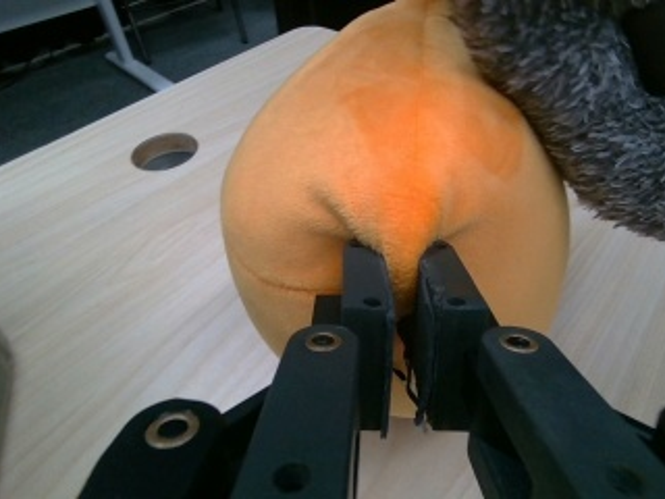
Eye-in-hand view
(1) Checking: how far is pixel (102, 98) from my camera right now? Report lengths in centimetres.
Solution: 174.2 cm.
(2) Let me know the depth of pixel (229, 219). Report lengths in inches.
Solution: 4.1 in.
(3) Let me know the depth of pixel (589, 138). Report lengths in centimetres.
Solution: 12.1 cm.
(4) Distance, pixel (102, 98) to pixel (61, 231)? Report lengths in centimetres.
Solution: 170.2 cm.
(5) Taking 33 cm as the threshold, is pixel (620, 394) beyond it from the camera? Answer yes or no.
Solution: No.
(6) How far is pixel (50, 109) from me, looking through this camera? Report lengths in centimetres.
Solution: 170.1 cm.
